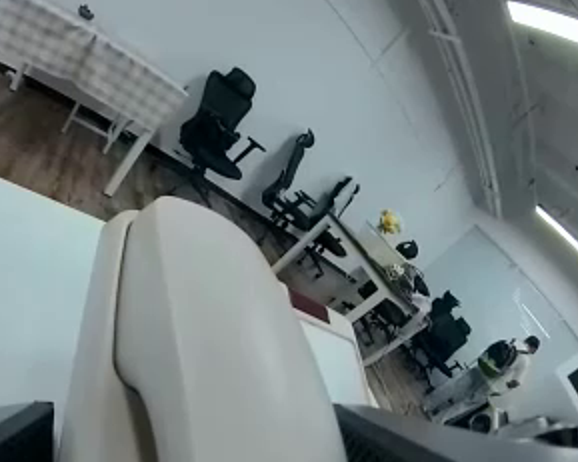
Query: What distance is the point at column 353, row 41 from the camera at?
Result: Somewhere near 2887 mm.
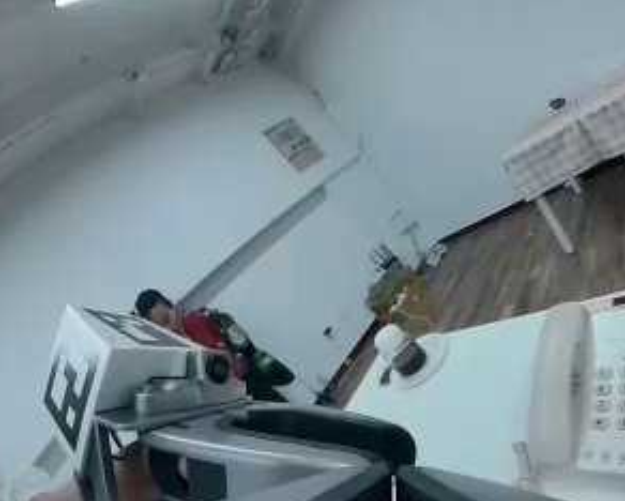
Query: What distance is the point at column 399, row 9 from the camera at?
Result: Somewhere near 2503 mm.
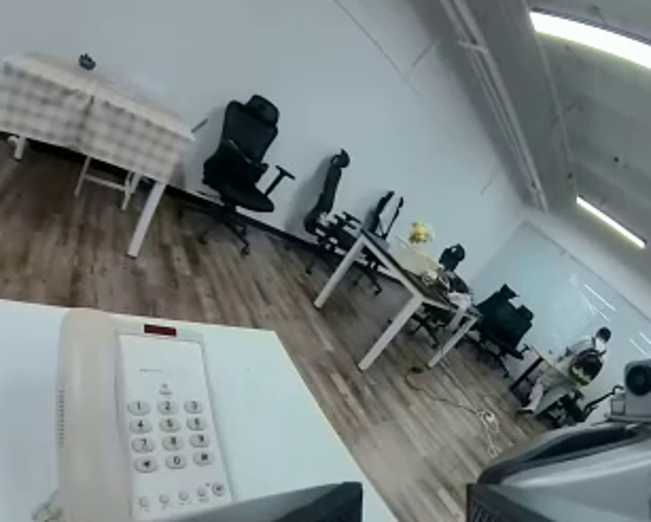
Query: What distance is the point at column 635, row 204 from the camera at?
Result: Somewhere near 3635 mm.
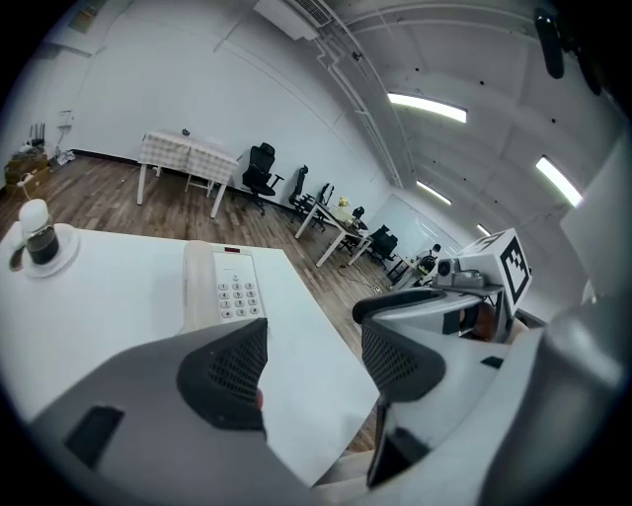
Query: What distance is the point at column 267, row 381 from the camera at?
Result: Somewhere near 218 mm.
